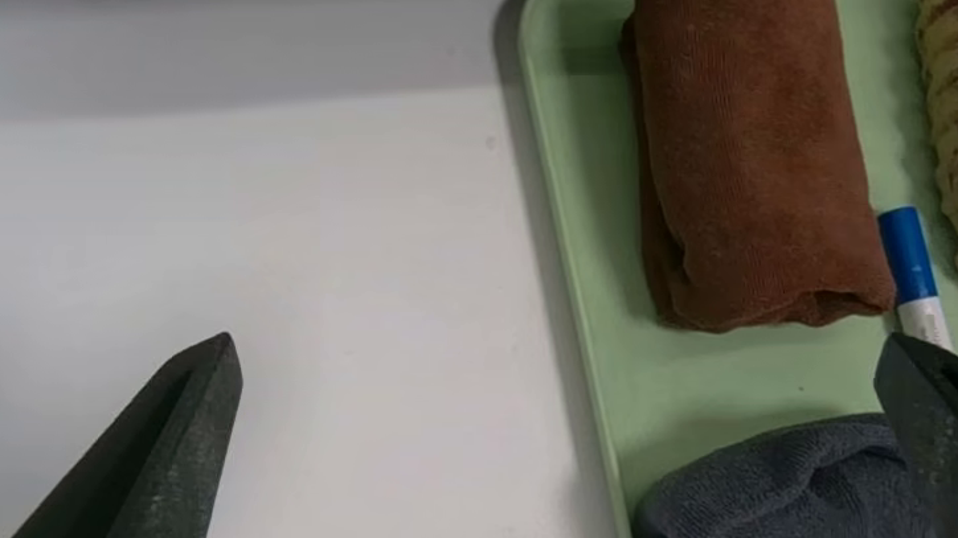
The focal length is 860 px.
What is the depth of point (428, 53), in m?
0.333
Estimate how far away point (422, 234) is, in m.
0.318
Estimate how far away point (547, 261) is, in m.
0.325
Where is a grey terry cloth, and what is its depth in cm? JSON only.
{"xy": [786, 518], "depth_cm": 27.0}
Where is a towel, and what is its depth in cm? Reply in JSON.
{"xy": [762, 251], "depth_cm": 28.2}
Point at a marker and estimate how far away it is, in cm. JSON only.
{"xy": [909, 313], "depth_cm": 33.7}
